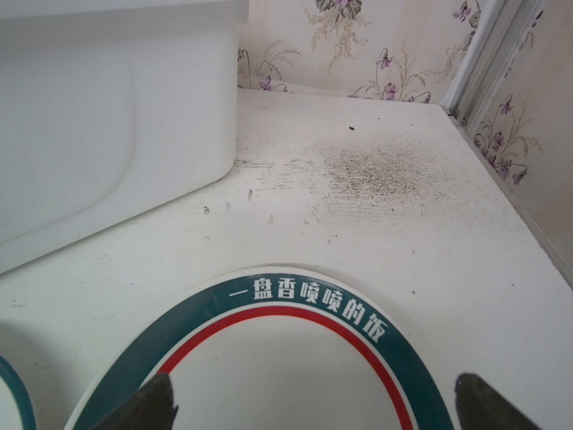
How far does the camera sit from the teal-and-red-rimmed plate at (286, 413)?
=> Roughly 156 millimetres
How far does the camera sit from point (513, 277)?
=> Roughly 217 millimetres
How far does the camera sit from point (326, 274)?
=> Roughly 214 millimetres
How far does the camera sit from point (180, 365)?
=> Roughly 171 millimetres
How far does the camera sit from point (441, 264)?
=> Roughly 223 millimetres
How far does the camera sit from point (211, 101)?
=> Roughly 205 millimetres
